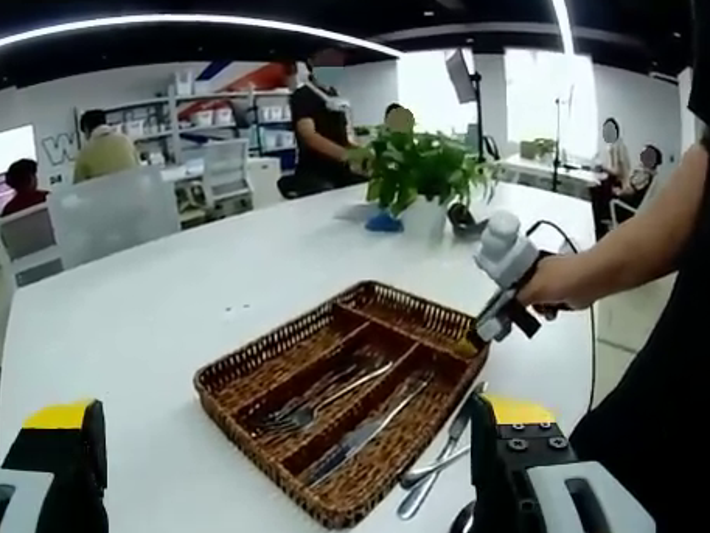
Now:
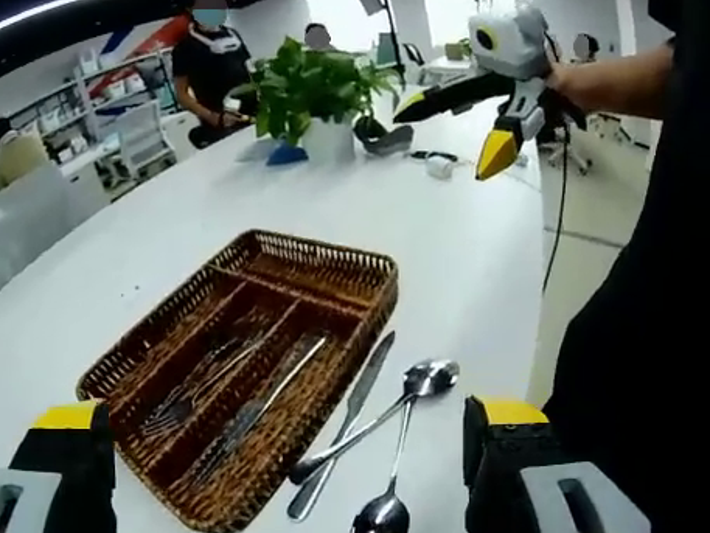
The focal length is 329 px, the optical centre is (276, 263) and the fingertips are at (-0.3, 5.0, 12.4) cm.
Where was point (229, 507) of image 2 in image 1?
[349, 502]
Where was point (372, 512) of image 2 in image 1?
[465, 516]
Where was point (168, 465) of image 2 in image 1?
[292, 461]
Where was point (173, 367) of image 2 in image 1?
[297, 381]
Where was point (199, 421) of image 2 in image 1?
[329, 429]
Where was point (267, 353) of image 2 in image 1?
[386, 382]
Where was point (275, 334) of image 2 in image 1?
[396, 368]
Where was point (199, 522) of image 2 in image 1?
[324, 511]
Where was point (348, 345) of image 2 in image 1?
[458, 386]
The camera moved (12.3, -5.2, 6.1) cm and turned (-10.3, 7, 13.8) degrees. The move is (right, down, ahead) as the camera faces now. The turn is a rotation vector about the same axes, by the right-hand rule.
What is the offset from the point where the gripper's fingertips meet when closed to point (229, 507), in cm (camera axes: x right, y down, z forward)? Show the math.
Same point in image 1: (349, 502)
Lens distortion: too large to triangulate
Estimated depth ~ 19.6 cm
Right of the camera ~ -3.6 cm
Down from the camera ~ 18.3 cm
From the fingertips = (right, down, depth) - fingertips = (-3.6, 18.3, 19.6) - (-0.3, 5.0, 12.4) = (-3.3, 13.3, 7.2) cm
Would closing now pinch that exact spot? no
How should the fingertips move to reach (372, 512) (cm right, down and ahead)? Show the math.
Same point in image 1: (465, 516)
Lens distortion: too large to triangulate
Estimated depth ~ 19.9 cm
Right of the camera ~ 7.6 cm
Down from the camera ~ 19.8 cm
From the fingertips = (right, down, depth) - fingertips = (7.6, 19.8, 19.9) - (-0.3, 5.0, 12.4) = (7.9, 14.8, 7.5) cm
Would closing now pinch that exact spot? no
